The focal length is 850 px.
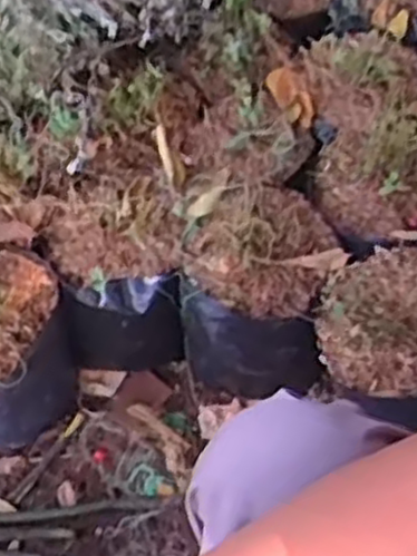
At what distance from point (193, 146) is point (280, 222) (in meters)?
0.152

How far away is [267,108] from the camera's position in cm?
87.0

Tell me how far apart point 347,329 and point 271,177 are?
0.592 feet

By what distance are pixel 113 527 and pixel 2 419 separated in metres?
0.150

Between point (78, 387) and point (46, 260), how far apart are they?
0.510 ft

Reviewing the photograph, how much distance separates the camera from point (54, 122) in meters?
0.837

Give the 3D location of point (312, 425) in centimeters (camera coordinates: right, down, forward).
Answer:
(5.4, 7.6, 43.8)

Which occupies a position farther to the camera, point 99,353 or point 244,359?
point 99,353

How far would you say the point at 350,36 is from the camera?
92.6cm

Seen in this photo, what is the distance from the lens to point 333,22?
3.172ft

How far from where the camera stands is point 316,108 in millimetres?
898

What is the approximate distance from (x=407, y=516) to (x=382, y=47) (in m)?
0.641

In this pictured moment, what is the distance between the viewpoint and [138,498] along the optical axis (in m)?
0.821

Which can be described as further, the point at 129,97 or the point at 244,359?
the point at 129,97

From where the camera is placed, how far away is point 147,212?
2.679 ft

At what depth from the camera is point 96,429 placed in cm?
86.0

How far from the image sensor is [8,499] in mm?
824

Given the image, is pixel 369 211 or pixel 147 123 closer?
pixel 369 211

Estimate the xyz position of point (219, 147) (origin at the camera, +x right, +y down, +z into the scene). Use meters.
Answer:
(0.010, -0.129, 0.862)

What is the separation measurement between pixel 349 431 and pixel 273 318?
31.5 centimetres

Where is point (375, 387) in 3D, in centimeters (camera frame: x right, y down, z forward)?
(14.1, 9.3, 71.9)
